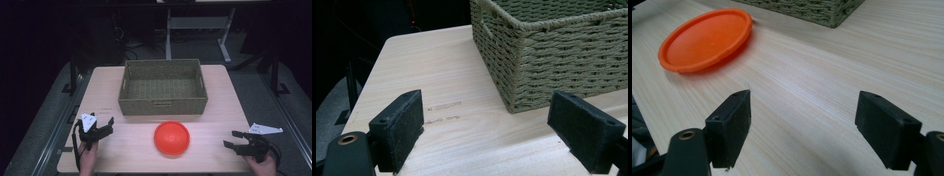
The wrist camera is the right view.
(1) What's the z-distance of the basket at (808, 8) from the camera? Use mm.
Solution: 228 mm.
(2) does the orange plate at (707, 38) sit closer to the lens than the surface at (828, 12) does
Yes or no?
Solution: No.
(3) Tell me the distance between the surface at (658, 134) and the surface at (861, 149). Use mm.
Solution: 213 mm.
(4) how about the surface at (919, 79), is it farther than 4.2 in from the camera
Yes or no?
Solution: Yes.
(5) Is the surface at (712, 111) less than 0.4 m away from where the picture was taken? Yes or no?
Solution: Yes.
